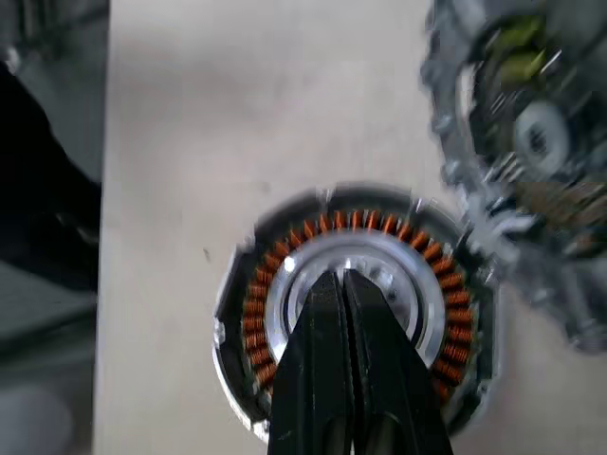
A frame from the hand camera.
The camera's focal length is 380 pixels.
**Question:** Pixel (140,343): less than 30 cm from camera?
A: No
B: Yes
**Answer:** B

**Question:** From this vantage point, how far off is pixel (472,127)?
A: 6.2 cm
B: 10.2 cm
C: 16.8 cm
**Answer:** B

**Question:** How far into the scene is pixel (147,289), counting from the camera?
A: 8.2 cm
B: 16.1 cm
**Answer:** B

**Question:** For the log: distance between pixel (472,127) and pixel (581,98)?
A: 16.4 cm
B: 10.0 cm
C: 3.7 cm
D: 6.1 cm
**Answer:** C

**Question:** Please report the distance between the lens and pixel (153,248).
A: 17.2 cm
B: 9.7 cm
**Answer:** A

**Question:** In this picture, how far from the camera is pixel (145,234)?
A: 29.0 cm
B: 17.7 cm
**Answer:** B

